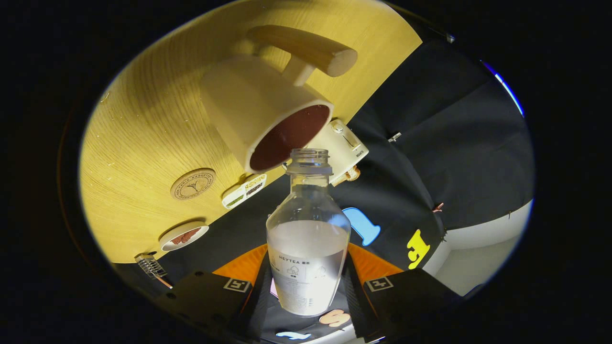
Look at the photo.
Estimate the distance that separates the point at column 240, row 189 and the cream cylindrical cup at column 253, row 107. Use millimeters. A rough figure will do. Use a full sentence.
A straight line from the point at column 240, row 189 to the cream cylindrical cup at column 253, row 107 would be 351 mm long.
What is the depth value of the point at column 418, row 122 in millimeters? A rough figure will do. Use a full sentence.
In this image, the depth of the point at column 418, row 122 is roughly 804 mm.
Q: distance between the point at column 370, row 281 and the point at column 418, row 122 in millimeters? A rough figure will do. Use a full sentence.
The Euclidean distance from the point at column 370, row 281 to the point at column 418, row 122 measures 1126 mm.
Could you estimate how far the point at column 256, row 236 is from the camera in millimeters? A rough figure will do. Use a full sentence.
The depth of the point at column 256, row 236 is 623 mm.
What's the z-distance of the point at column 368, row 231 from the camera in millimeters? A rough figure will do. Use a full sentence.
The distance from the camera to the point at column 368, row 231 comes out to 806 mm.
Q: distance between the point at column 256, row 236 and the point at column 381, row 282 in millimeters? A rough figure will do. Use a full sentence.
The Euclidean distance from the point at column 256, row 236 to the point at column 381, row 282 measures 667 mm.
